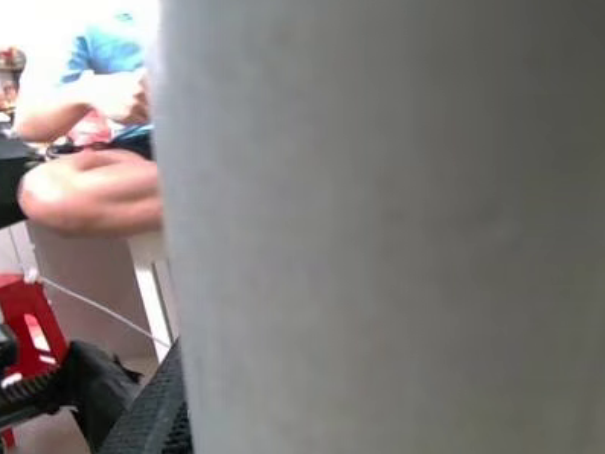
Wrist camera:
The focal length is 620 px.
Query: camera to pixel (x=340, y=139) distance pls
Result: 4.9 cm
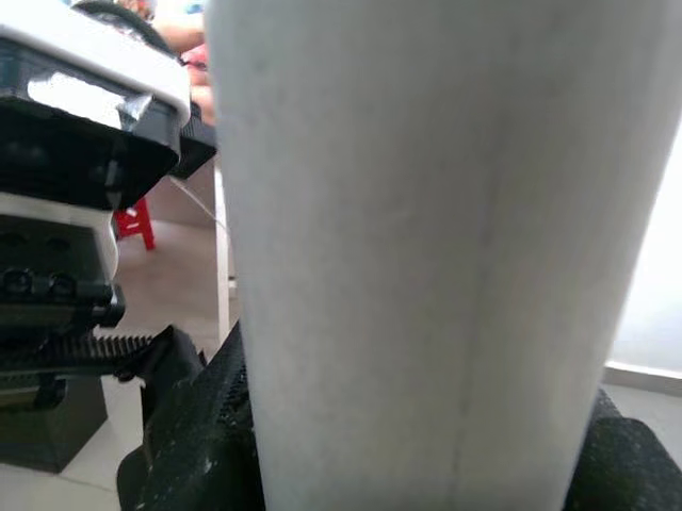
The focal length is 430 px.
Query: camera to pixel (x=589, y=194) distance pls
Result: 4.7 cm
